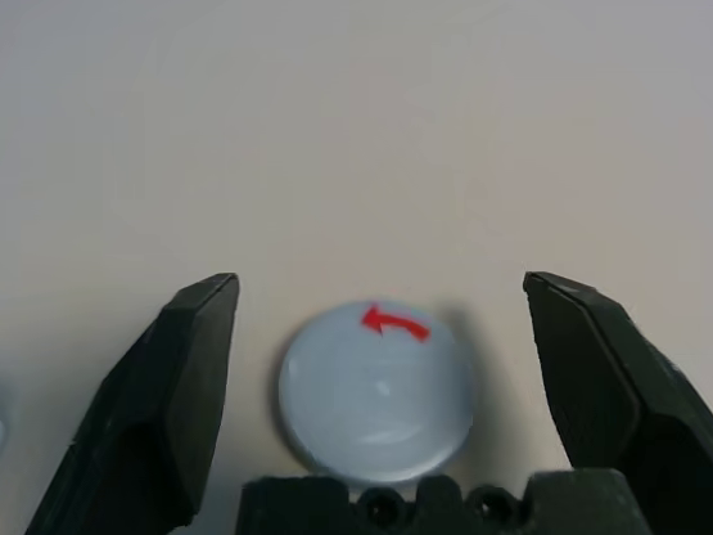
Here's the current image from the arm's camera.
range offset point (x=678, y=210) behind point (x=388, y=439): 4.6 centimetres
point (x=675, y=432) camera depth: 7.6 centimetres
shallower of point (x=517, y=265) and point (x=333, y=121): point (x=517, y=265)
d(point (x=395, y=169), point (x=76, y=202)): 11.2 centimetres
point (x=395, y=169) camera range: 18.1 centimetres
